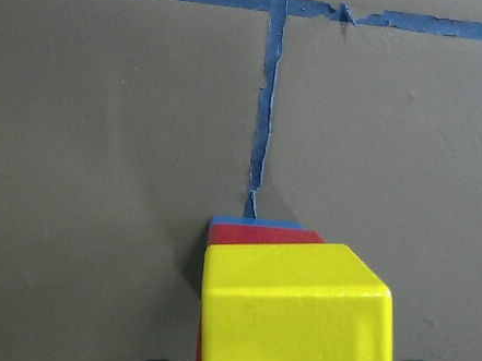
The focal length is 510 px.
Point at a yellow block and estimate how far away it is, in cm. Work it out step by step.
Pixel: (283, 304)
Opposite edges: (202, 305), (391, 305)
Span in pixels = 391 - 202 = 189 px
Physical span ≈ 5.4 cm
Depth = focal length * physical span / span in pixels = 510 * 5.4 / 189 = 14.6 cm
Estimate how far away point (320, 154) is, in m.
0.283
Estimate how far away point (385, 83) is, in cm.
28.5
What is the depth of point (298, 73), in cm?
28.3
